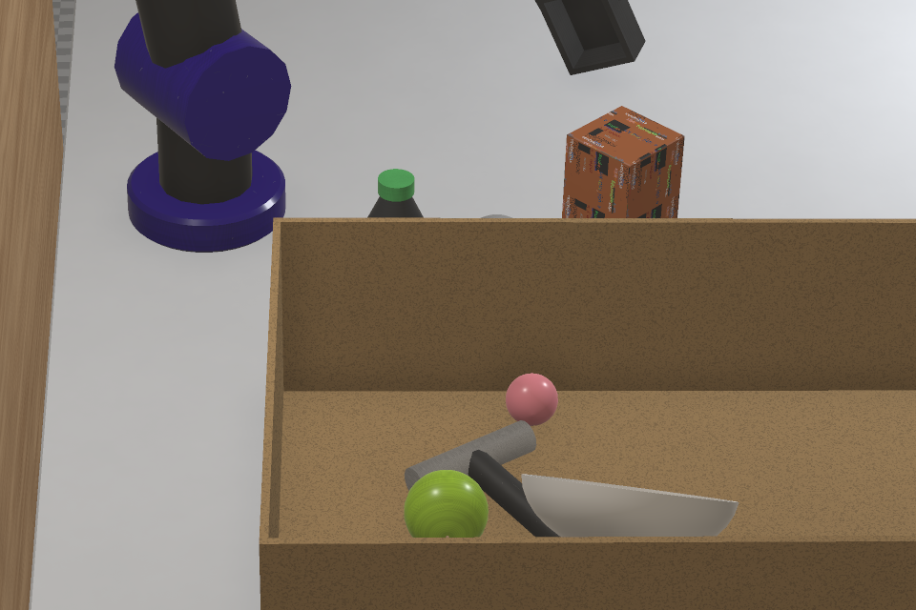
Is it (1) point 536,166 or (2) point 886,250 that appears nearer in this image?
(2) point 886,250

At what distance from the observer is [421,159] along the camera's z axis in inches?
93.77

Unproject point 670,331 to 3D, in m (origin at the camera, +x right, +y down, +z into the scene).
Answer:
(0.174, 0.022, 2.046)

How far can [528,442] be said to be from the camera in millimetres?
1988

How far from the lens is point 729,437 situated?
2.031 metres

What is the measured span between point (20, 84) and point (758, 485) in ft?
2.732

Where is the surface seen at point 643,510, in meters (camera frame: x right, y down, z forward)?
(0.132, 0.146, 1.771)

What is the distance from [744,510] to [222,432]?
0.425 metres

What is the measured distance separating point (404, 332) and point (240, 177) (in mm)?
292

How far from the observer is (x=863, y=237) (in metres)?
2.001

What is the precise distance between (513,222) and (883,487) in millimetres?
361

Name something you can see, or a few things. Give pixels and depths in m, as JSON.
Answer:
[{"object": "bowl", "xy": [623, 509], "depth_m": 1.772}]

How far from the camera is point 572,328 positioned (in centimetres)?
204.1

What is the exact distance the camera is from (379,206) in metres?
2.043

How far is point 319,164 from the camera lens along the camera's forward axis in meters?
2.370

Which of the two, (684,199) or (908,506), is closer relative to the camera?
(908,506)

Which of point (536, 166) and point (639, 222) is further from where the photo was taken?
point (536, 166)

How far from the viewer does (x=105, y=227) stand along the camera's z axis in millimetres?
2270
